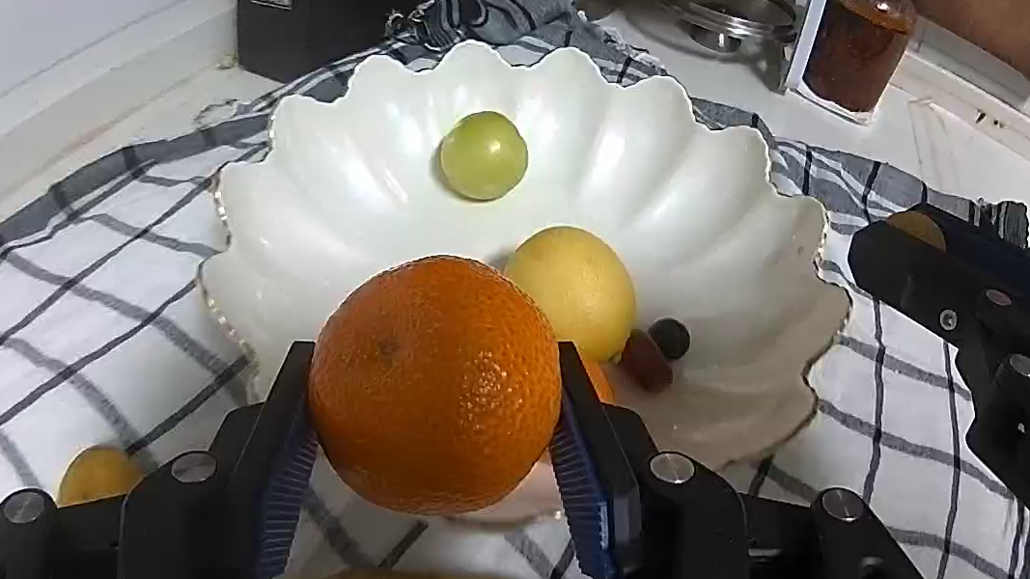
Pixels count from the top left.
The direct distance between the black knife block located at [322, 0] and the green fruit located at [484, 156] works out to nineteen centimetres.
The breadth of the green fruit located at [484, 156] is about five centimetres.
In reality, the orange located at [435, 374] is four centimetres wide.
Of the pair the orange located at [435, 374] and the green fruit located at [484, 156], the one farther out is the green fruit.
The camera depth at the black knife block is forty-one centimetres.
